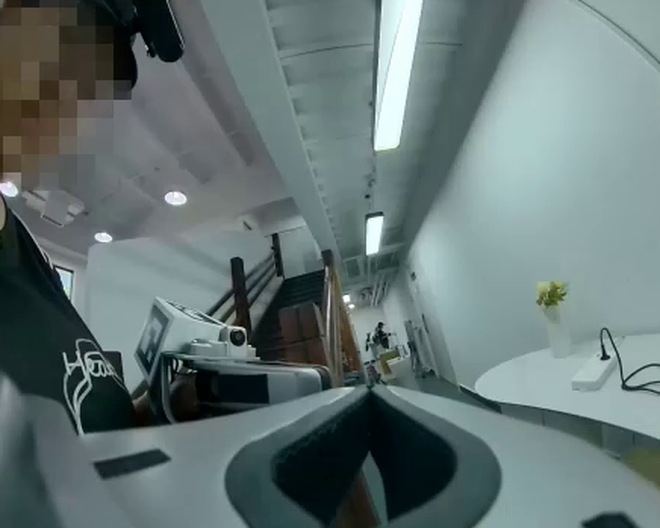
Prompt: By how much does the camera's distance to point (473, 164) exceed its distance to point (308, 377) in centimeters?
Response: 123

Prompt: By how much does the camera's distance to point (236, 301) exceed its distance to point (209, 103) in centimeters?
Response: 165

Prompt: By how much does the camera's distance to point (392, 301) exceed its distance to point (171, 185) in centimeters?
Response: 187

